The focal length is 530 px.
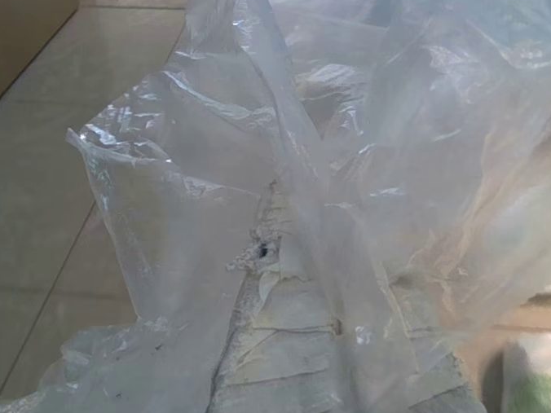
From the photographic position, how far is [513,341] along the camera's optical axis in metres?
0.795

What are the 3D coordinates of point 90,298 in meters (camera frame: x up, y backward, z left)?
(-0.162, -0.923, 0.327)

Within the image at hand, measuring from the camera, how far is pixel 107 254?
99.7 cm

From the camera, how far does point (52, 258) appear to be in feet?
3.254

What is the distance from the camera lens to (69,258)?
3.253ft

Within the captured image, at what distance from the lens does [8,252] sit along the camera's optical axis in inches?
39.61

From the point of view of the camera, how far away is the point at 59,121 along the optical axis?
1322mm

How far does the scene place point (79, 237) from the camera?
1031 millimetres

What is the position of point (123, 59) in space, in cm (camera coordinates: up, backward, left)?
(43.3, -156.1, 44.9)

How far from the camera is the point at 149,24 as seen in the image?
1729 millimetres

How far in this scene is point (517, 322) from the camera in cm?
87.3
